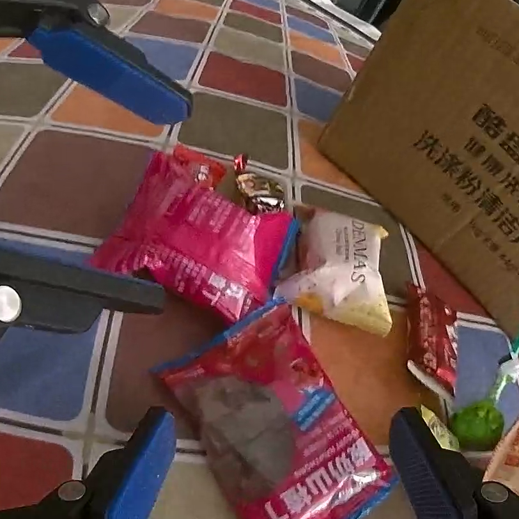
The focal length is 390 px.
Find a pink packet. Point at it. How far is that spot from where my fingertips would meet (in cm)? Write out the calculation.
Where the fingertips would meet: at (286, 414), depth ~ 12.9 cm
Pink packet: at (214, 254), depth ~ 13.3 cm
Ahead = object depth - fingertip depth = 13.3 - 12.9 = 0.4 cm
Right of the fingertips ~ -2.5 cm
Down from the fingertips ~ -5.4 cm
Straight-line distance = sqrt(ahead**2 + right**2 + down**2) = sqrt(0.4**2 + (-2.5)**2 + (-5.4)**2) = 6.0 cm
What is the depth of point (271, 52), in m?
0.316
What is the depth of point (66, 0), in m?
0.071
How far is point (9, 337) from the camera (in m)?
0.114
